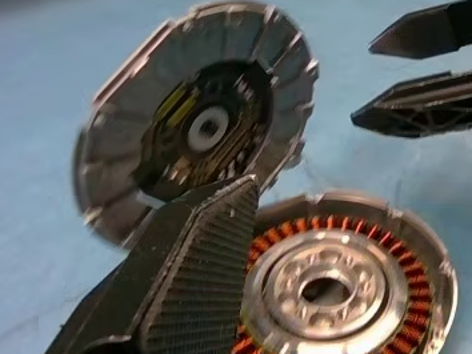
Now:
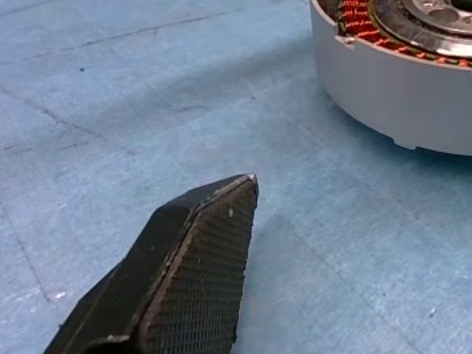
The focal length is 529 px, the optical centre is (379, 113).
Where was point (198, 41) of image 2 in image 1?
hidden
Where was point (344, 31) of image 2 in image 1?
hidden
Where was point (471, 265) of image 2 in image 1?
out of view
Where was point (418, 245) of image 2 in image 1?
out of view
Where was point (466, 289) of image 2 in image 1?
out of view
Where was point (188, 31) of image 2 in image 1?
hidden
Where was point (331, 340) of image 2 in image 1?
out of view
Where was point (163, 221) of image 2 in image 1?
on the gripper
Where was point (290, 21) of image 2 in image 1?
hidden
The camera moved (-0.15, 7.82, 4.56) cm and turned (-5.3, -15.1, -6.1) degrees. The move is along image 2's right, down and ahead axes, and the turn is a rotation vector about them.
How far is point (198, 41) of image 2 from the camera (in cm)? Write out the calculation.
In image 1: hidden, so can't triangulate
Depth: about 18.1 cm
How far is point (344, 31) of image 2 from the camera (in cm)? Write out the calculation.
In image 1: hidden, so can't triangulate
Depth: about 14.1 cm
